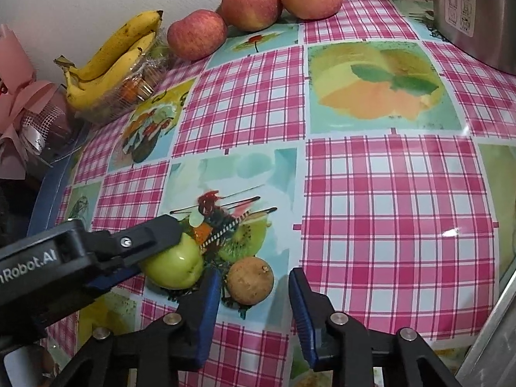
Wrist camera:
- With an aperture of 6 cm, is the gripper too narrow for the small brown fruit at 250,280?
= No
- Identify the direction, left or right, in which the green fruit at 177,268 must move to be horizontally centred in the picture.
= right
